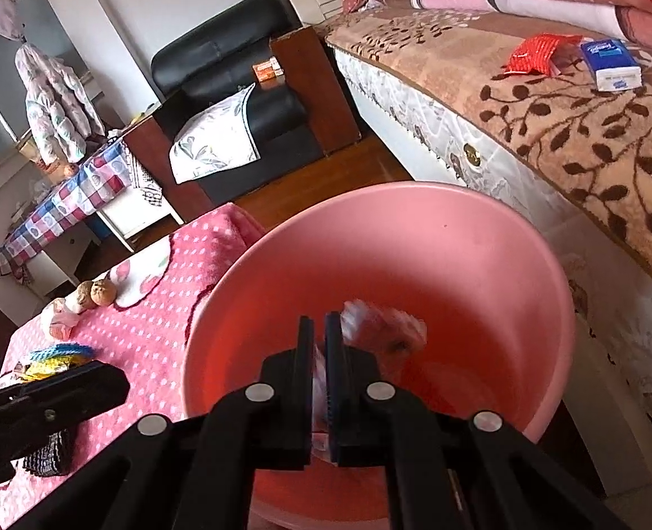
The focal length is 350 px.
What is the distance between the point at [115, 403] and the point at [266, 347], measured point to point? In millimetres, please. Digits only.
150
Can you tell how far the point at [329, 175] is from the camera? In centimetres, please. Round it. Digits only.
134
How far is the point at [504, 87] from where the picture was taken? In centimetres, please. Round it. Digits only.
32
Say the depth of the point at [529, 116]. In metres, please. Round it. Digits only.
0.28
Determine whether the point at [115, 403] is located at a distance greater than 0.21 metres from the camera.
Nope
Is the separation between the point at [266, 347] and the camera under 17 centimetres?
Nope
